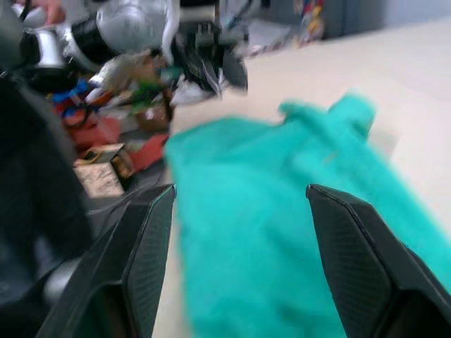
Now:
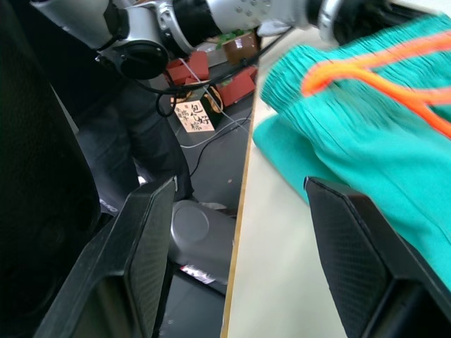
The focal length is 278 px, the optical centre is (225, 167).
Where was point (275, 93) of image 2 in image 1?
[180, 140]
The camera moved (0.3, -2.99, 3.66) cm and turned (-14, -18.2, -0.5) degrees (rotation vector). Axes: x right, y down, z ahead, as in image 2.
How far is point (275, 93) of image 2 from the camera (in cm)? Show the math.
Same point in image 1: (180, 140)
Lens distortion: small
Corrected for the turn = (180, 140) rotated by (14, 18.2, 0.5) degrees = (270, 68)
Disparity in y = 68 - 93 = -25 px
Pixels from centre = 68 - 167 = -99 px
Depth = (focal length * move down - pixels from centre * move ahead) / disparity = (278 * (-2.99) - (-99) * 3.66) / (-25) = (-831.22 - (-362.34)) / (-25) = -468.88 / (-25) = 18.8 cm
